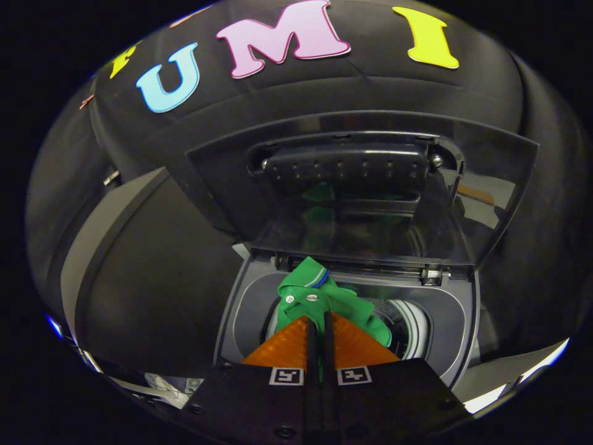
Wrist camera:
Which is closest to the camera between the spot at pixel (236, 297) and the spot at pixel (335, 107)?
spot at pixel (236, 297)

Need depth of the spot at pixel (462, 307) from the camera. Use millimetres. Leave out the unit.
168

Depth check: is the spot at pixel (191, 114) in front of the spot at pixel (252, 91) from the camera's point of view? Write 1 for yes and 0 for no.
0

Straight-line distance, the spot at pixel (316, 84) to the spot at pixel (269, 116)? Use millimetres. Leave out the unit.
189

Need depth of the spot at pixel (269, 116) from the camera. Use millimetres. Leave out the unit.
560

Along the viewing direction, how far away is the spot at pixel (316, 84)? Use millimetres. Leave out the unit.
443

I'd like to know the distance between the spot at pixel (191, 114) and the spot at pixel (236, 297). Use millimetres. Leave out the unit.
725

